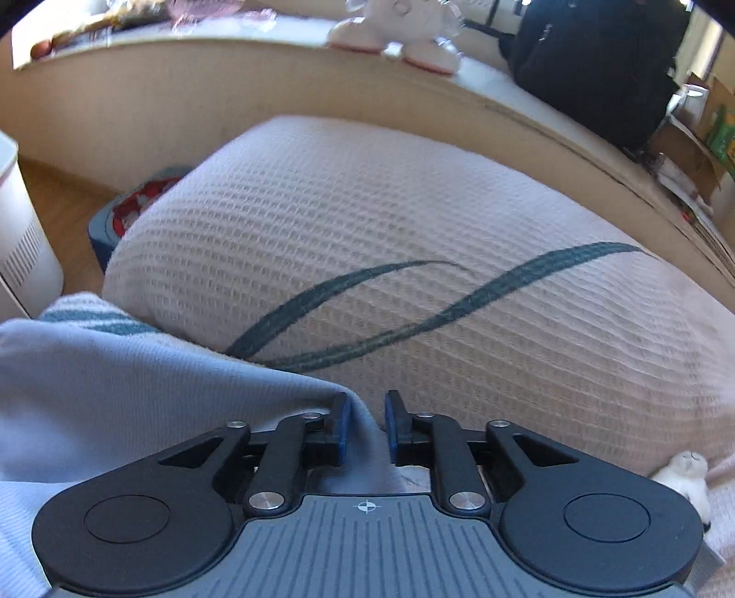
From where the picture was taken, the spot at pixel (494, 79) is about 484 millimeters away.
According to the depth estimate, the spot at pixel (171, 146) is 561 millimeters from the camera.
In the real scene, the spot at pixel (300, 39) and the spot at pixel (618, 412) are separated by 585 millimeters, point to point.
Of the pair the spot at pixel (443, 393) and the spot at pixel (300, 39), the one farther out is the spot at pixel (300, 39).
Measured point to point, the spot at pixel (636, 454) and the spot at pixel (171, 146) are 853 millimeters apart.
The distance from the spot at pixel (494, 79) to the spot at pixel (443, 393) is 583 millimeters.
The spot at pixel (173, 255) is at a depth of 219 millimeters.
